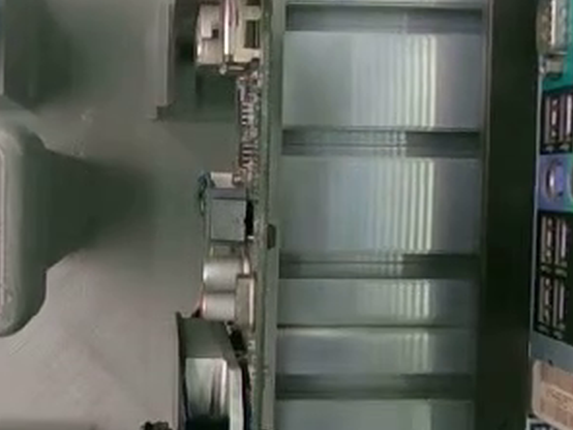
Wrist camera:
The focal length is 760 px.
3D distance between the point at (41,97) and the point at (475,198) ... 14.2 cm
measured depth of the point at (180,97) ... 20.4 cm
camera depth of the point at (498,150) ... 24.1 cm
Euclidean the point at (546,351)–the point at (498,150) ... 6.1 cm
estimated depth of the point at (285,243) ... 24.9 cm
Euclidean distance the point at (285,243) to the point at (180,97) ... 6.6 cm
